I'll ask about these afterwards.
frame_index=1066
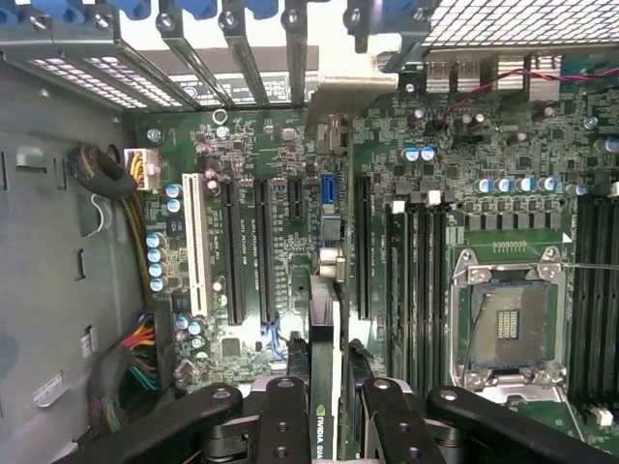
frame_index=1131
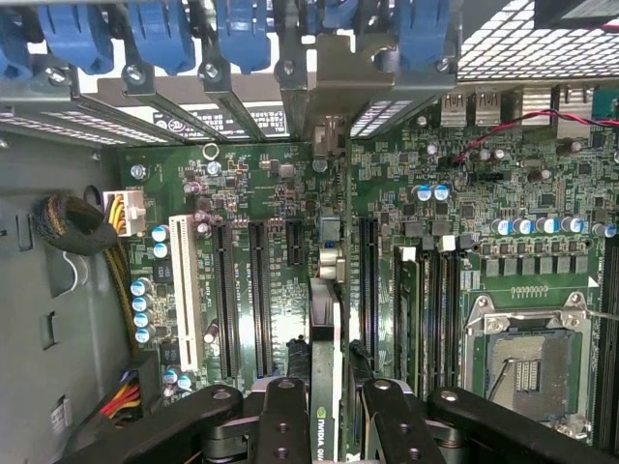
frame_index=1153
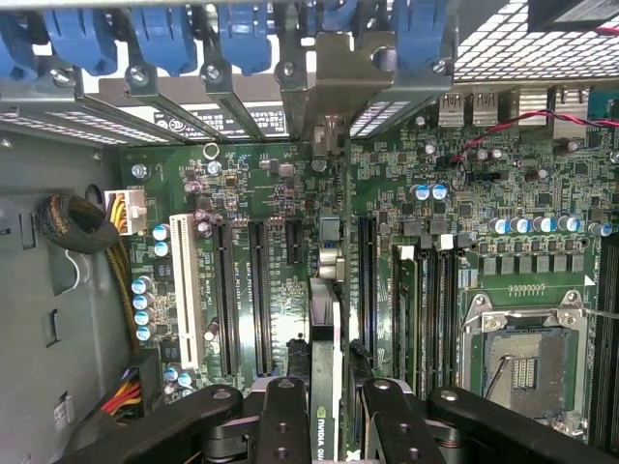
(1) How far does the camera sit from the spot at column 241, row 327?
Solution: The depth is 0.22 meters.
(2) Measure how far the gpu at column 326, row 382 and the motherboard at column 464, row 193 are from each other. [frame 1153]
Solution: Best guess: 0.14 meters.
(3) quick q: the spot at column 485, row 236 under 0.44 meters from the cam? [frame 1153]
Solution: Yes
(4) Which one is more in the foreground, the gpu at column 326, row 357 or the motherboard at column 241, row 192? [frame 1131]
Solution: The gpu, by the look of it.
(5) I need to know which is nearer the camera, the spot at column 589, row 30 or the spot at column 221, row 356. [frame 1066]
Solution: The spot at column 589, row 30 is the nearer one.
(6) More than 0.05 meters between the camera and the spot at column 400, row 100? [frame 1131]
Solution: Yes
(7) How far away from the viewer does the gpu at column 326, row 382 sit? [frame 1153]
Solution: That's 0.14 meters.
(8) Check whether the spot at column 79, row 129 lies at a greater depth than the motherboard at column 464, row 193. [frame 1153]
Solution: No
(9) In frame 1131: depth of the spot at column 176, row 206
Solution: The depth is 0.21 meters.
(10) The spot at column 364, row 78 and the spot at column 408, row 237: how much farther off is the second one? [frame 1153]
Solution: Depth difference is 0.12 meters.
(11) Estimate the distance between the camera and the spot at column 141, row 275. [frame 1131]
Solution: Roughly 0.22 meters.
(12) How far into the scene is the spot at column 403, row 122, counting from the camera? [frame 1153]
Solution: The camera is 0.21 meters from the spot at column 403, row 122.
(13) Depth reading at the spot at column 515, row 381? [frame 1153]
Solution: Roughly 0.23 meters.
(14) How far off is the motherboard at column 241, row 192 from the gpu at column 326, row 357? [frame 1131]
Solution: Around 0.11 meters, point to point.
